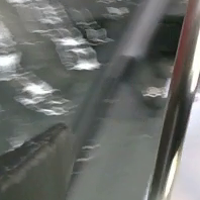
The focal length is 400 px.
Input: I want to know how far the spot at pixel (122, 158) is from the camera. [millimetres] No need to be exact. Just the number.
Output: 443
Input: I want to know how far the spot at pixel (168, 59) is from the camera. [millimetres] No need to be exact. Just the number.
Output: 505
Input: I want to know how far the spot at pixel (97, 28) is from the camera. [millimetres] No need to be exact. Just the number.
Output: 430
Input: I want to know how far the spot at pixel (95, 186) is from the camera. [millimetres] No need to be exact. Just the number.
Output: 410
